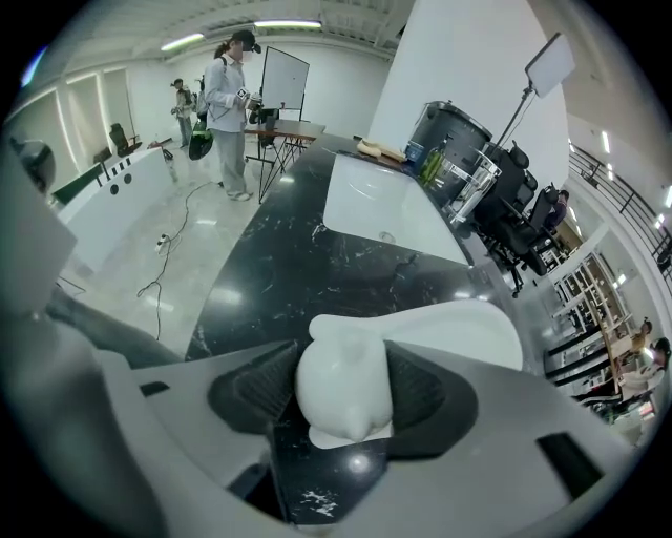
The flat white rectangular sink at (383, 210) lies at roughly 0.30 m from the camera.
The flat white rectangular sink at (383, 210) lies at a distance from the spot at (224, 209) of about 1.80 m.
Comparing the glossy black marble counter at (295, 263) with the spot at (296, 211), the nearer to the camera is the glossy black marble counter at (295, 263).
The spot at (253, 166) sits 2.11 m from the camera.
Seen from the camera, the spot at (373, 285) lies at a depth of 0.18 m.
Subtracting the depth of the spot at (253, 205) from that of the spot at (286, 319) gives -1.43 m.
